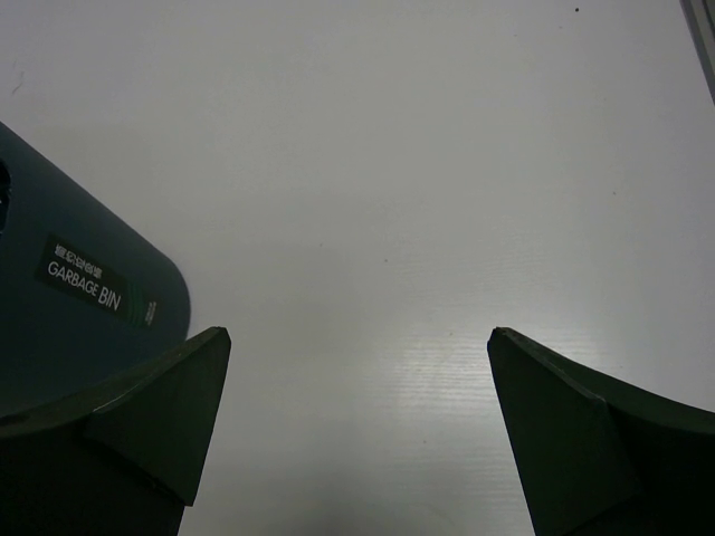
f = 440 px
### Depth estimate for point x=116, y=516, please.
a) 44mm
b) 13mm
c) 81mm
d) 24mm
c

### Please report the distance between the lens and point x=308, y=115.
a) 642mm
b) 446mm
b

### How far does the camera sit from point x=129, y=140?
a) 801mm
b) 461mm
b

### Point x=292, y=314 and point x=457, y=486: distance?
a) 800mm
b) 305mm
c) 189mm
d) 494mm
c

### How much further from the lens than point x=457, y=486 is point x=292, y=314?
a) 117mm
b) 56mm
c) 242mm
b

### How much distance separates the camera from point x=664, y=144?
a) 861mm
b) 393mm
c) 582mm
b

### depth from camera for point x=647, y=206
a) 377mm
b) 214mm
c) 122mm
d) 69mm
a

